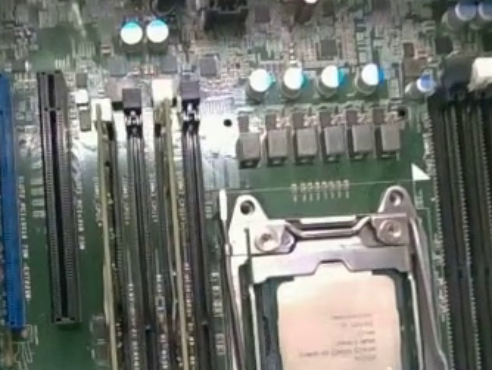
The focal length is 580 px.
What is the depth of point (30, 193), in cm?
21.2
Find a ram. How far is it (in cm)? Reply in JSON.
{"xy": [181, 316], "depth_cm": 21.0}
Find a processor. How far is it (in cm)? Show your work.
Pixel: (336, 329)
Endpoints: (277, 336), (400, 320)
Size in pixels = √((400 − 277)² + (336 − 320)²) = 124 px
Physical size ≈ 4.4 cm
Distance = focal length × physical size ÷ size in pixels = 580 × 4.4 ÷ 124 = 20.6 cm
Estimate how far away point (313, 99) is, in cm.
21.7
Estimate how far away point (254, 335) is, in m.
0.209
